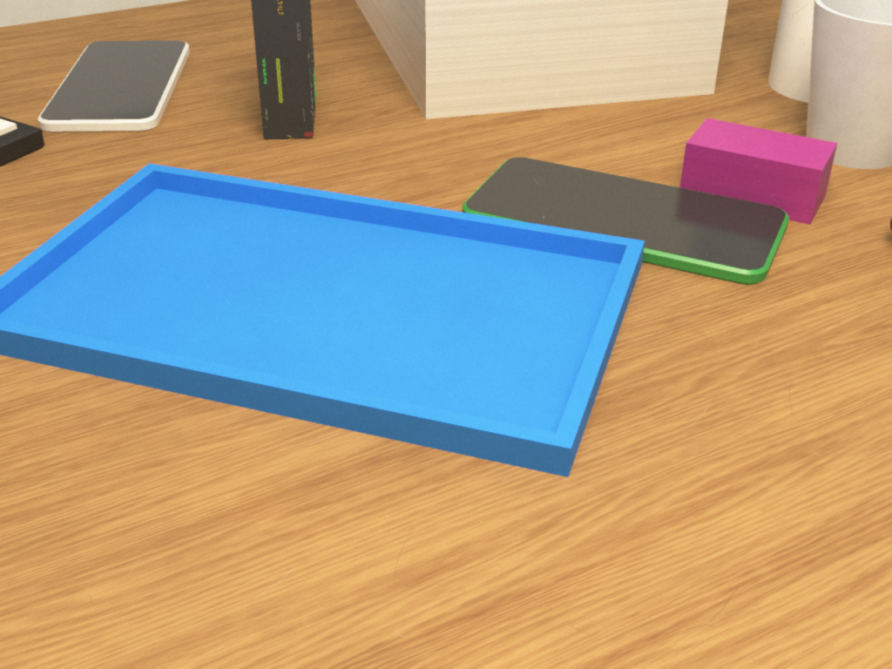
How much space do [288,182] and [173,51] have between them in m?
0.220

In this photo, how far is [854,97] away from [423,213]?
0.847 feet

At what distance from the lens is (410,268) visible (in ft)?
1.725

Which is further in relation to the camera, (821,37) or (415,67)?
(415,67)

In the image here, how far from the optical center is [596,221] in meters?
0.557

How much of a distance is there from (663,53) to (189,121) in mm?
309

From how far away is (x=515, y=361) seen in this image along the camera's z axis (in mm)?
461

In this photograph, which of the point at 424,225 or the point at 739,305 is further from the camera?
the point at 424,225

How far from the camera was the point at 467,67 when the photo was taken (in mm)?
678

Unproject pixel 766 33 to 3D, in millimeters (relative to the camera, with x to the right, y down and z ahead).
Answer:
(249, -234, 838)

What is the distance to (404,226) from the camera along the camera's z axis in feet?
1.834

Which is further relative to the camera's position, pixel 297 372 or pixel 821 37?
pixel 821 37

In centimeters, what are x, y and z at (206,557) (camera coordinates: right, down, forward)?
(-8.2, 7.6, 36.8)

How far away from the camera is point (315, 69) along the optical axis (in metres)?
0.764

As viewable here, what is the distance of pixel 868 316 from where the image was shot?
0.499 metres

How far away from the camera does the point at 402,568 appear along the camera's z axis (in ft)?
1.196

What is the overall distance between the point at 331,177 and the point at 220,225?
0.083m
